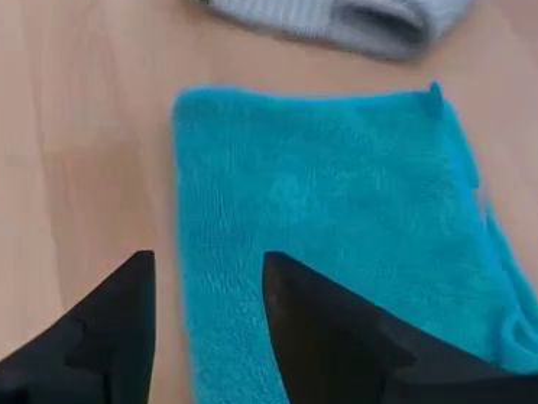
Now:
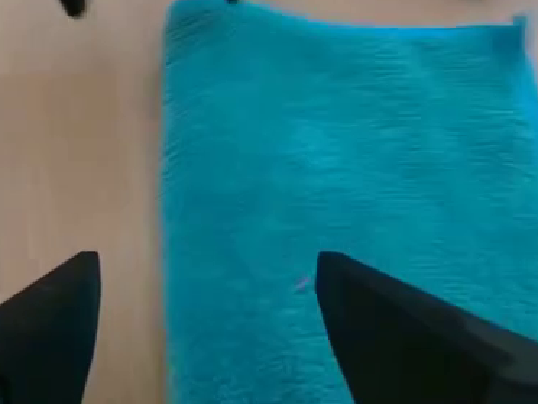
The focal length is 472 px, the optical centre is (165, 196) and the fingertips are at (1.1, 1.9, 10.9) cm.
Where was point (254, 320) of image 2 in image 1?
[247, 318]
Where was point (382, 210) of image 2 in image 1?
[340, 235]
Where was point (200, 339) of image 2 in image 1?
[211, 333]
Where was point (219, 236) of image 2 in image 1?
[221, 260]
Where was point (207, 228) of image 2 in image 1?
[213, 255]
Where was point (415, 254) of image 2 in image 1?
[367, 266]
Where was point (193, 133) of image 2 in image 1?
[198, 187]
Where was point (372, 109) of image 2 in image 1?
[328, 160]
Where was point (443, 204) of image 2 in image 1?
[386, 228]
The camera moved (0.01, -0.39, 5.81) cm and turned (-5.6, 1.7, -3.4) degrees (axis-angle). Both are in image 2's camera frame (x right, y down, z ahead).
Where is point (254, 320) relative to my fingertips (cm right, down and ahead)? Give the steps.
Match in image 1: (247, 318)
Lens distortion: small
With the camera's turn undone = (247, 318) rotated by (5.6, -1.7, 3.4) degrees = (225, 274)
Parallax in y = 274 − 320 = -46 px
Pixels from centre = 274 − 196 = 78 px
Depth = (focal length × move down − pixels from centre × move ahead) / parallax = (472 × (-0.39) − 78 × 5.81) / (-46) = (-184.08 − 453.18) / (-46) = -637.26 / (-46) = 13.9 cm
Right of the camera = (x − centre x) × depth / focal length = (254 − 165) × 13.9 / 472 = 2.6 cm
Down from the camera = (y − centre y) × depth / focal length = (320 − 196) × 13.9 / 472 = 3.7 cm
From the fingertips = (right, down, depth) − fingertips = (2.6, 3.7, 13.9) − (1.1, 1.9, 10.9) = (1.5, 1.8, 3.0) cm
Between the fingers? no
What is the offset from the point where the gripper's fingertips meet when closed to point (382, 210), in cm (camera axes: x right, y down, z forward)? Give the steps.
Match in image 1: (340, 235)
Lens distortion: small
With the camera's turn undone = (340, 235) rotated by (5.6, -1.7, 3.4) degrees = (322, 198)
Parallax in x = 322 − 382 = -60 px
Pixels from centre = 322 − 165 = 157 px
Depth = (focal length × move right − pixels from centre × move ahead) / parallax = (472 × 0.01 − 157 × 5.81) / (-60) = (4.72 − 912.17) / (-60) = -907.45 / (-60) = 15.1 cm
Right of the camera = (x − centre x) × depth / focal length = (382 − 165) × 15.1 / 472 = 6.9 cm
Down from the camera = (y − centre y) × depth / focal length = (210 − 196) × 15.1 / 472 = 0.4 cm
From the fingertips = (right, down, depth) − fingertips = (6.9, 0.4, 15.1) − (1.1, 1.9, 10.9) = (5.8, -1.5, 4.2) cm
Between the fingers? no
